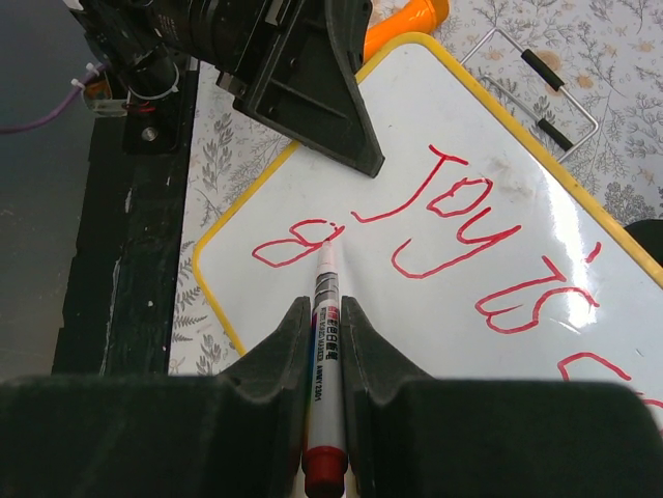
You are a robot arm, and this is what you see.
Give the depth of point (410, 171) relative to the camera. Estimated at 22.1 cm.
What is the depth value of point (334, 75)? Approximately 22.6 cm.
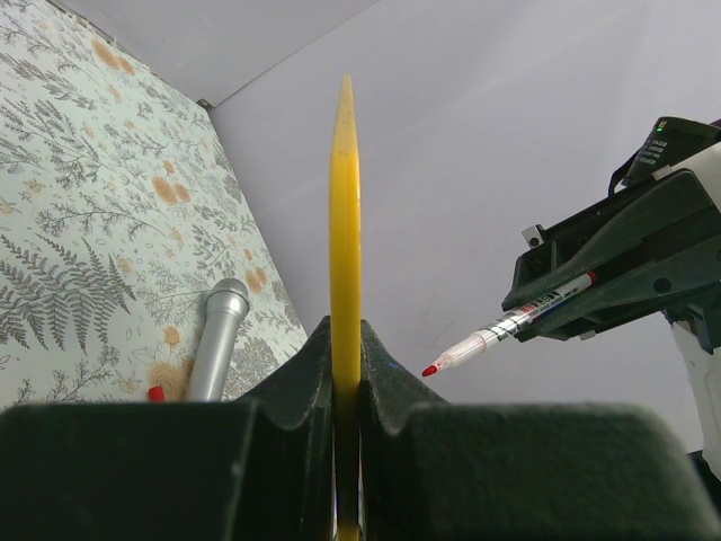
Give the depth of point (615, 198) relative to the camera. Estimated at 26.4 cm.
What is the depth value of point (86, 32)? Approximately 55.2 cm.
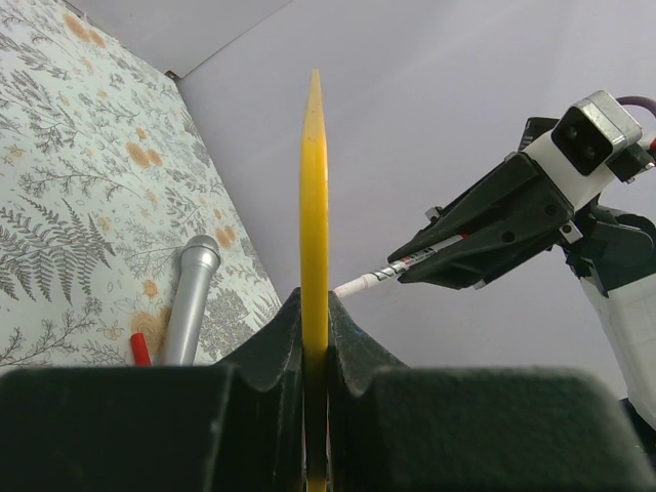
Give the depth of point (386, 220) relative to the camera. Estimated at 74.9 cm.
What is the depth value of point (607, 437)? Approximately 3.1 cm.
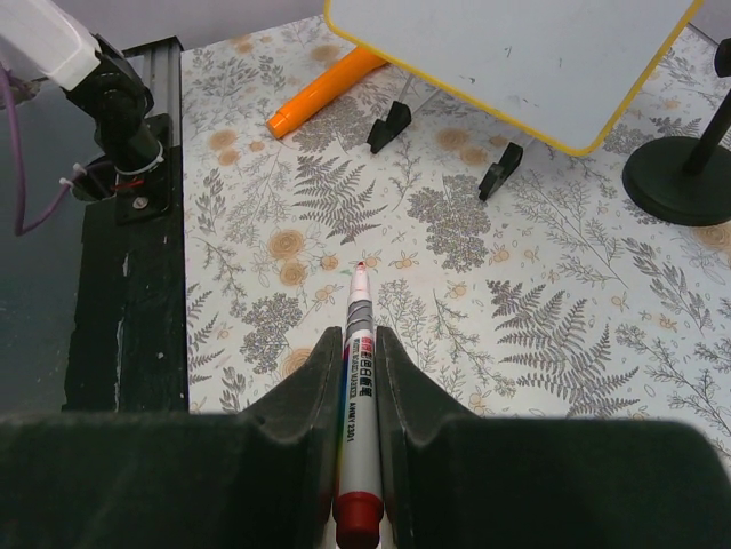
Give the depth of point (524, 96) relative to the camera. Estimated at 41.1 cm.
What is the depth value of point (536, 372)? Approximately 37.8 cm.
